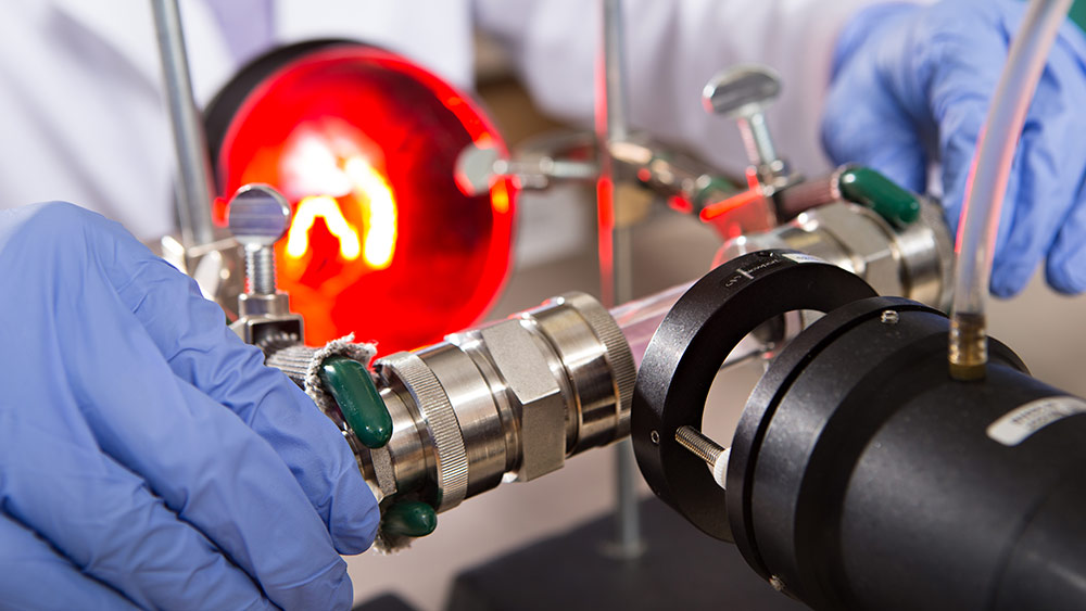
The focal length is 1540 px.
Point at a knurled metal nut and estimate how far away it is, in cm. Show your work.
Position in the image: (436, 424)
Edges: (405, 352), (463, 499)
Size in pixels = √((463 - 405)² + (499 - 352)²) = 158 px
Real size ≈ 4.1 cm
Depth = focal length × real size / size in pixels = 1540 × 4.1 / 158 = 40.0 cm
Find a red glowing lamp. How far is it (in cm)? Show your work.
Position in the image: (370, 193)
Edges: (286, 54), (455, 330)
Size in pixels = √((455 - 286)² + (330 - 54)²) = 324 px
Real size ≈ 11.5 cm
Depth = focal length × real size / size in pixels = 1540 × 11.5 / 324 = 54.7 cm
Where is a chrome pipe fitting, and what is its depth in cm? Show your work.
Position in the image: (501, 402)
Edges: (360, 465), (627, 345)
Size in pixels = √((627 - 360)² + (465 - 345)²) = 293 px
Real size ≈ 7.8 cm
Depth = focal length × real size / size in pixels = 1540 × 7.8 / 293 = 41.0 cm
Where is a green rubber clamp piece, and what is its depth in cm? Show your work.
Position in the image: (357, 399)
Edges: (330, 357), (384, 444)
Size in pixels = √((384 - 330)² + (444 - 357)²) = 102 px
Real size ≈ 2.5 cm
Depth = focal length × real size / size in pixels = 1540 × 2.5 / 102 = 37.7 cm
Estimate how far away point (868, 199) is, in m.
0.466
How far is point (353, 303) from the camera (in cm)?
54.4
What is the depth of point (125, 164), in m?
0.716
